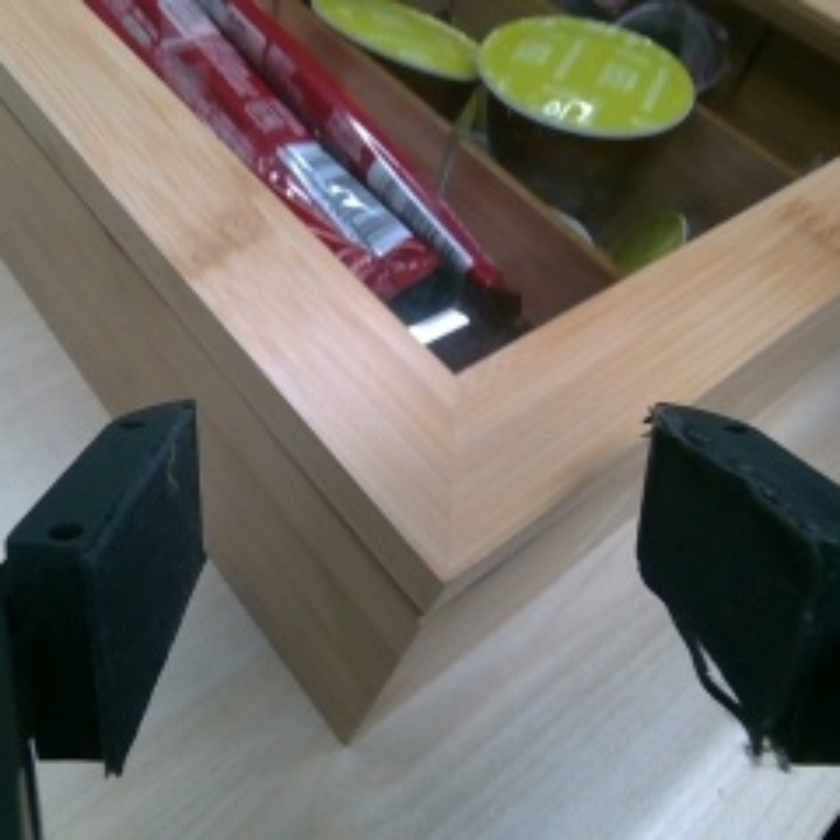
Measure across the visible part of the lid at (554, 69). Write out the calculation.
Physical size ≈ 5.2 cm
Edges: (480, 51), (690, 103)
Size in pixels = √((690 - 480)² + (103 - 51)²) = 216 px
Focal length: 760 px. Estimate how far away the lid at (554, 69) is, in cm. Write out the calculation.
Depth = focal length · physical size / size in pixels = 760 · 5.2 / 216 = 18.3 cm
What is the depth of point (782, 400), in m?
0.239
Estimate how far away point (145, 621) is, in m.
0.079
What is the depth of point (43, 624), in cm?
6.9
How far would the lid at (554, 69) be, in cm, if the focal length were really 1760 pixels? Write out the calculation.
Depth = focal length · physical size / size in pixels = 1760 · 5.2 / 216 = 42.4 cm
